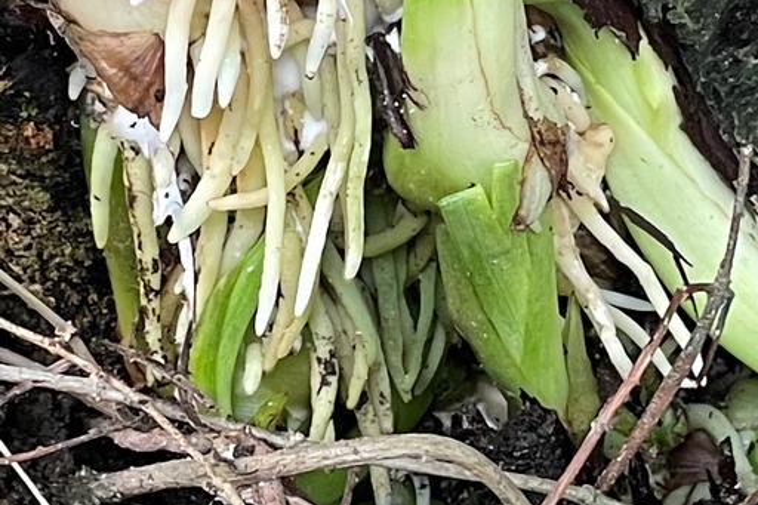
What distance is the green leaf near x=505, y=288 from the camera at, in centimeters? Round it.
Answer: roughly 43 cm
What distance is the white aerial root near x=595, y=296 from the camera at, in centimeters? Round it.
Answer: roughly 45 cm
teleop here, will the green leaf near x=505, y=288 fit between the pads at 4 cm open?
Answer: yep
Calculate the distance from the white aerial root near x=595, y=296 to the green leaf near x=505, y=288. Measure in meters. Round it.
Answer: roughly 0.03 m
